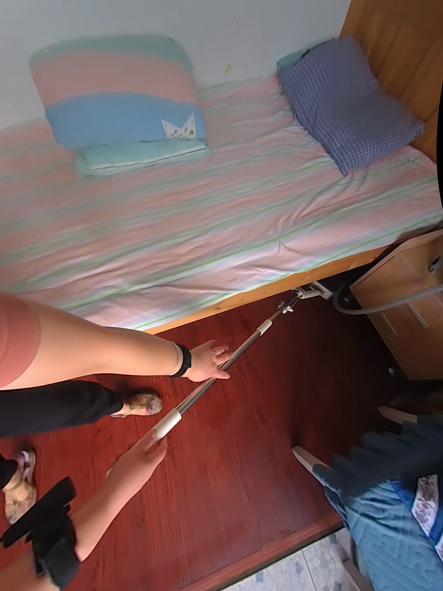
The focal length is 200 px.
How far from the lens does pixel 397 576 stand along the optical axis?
1.414 ft

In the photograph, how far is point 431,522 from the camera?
1.378 ft

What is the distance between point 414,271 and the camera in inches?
30.81

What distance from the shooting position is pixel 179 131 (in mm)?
896

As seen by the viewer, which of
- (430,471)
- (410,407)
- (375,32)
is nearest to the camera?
(430,471)

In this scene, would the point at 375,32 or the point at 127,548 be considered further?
the point at 375,32

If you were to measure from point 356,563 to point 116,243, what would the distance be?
149.8cm

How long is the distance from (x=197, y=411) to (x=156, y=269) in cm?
70.3

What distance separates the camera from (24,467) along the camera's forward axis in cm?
83.8

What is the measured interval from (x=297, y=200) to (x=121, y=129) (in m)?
0.800

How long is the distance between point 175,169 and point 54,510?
1.158 metres

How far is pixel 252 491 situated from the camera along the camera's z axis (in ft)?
2.764

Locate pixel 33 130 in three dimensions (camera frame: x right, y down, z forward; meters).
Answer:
(-1.034, -0.907, 1.108)

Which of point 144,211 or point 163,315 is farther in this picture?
point 144,211

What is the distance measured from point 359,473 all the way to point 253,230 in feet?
2.704

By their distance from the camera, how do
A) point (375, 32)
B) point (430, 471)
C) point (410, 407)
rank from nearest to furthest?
point (430, 471) → point (410, 407) → point (375, 32)

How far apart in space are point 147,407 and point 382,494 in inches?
33.00

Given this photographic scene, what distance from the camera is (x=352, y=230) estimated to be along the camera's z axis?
31.61 inches

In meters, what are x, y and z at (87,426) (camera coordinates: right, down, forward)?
(-0.621, 0.606, 0.933)

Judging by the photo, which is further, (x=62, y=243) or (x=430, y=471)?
(x=62, y=243)

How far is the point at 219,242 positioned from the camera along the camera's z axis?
79.2 cm

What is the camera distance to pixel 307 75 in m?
1.077

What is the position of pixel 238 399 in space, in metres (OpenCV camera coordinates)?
(0.085, 0.502, 0.978)
